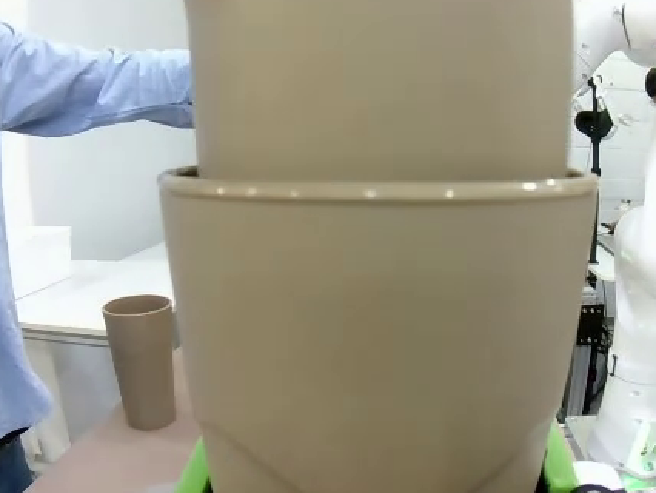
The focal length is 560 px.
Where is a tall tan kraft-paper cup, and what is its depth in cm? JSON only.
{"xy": [139, 321], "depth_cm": 62.8}
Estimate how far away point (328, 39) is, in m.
0.065
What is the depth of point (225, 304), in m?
0.076
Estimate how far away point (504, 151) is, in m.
0.070
